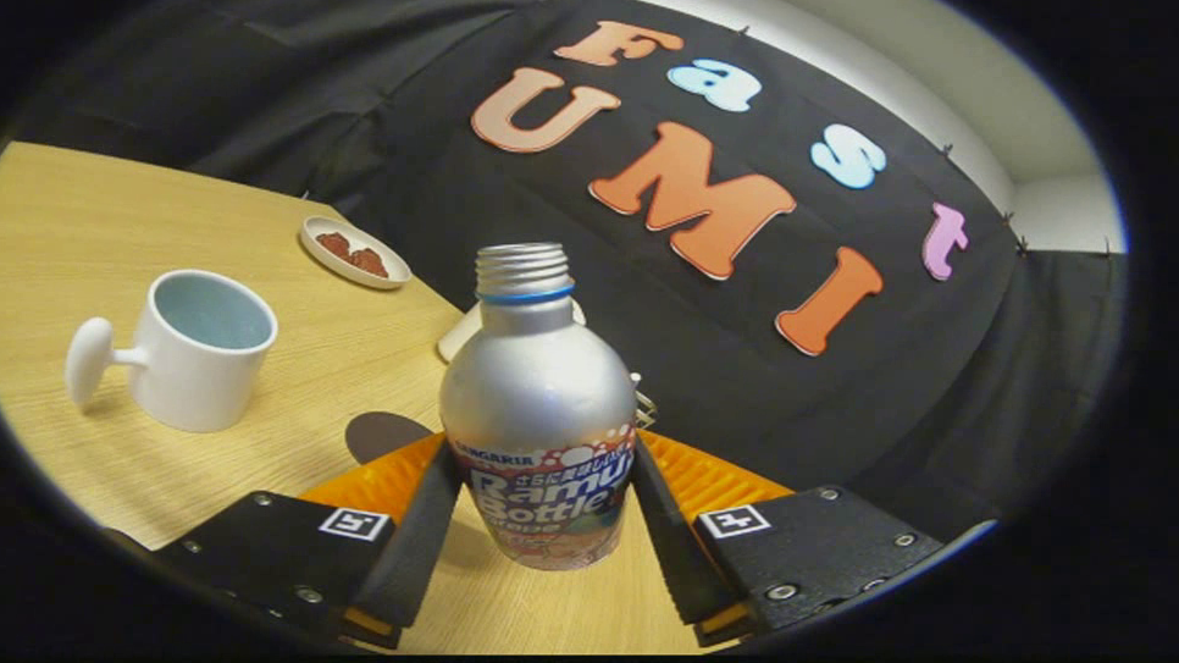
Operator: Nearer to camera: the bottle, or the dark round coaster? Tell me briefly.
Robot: The bottle, by the look of it.
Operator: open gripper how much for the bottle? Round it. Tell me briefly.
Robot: 2 inches
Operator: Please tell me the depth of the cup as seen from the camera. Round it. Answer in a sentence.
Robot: It's 4 inches away.
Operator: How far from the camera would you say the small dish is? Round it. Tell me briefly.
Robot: Looks like 22 inches.
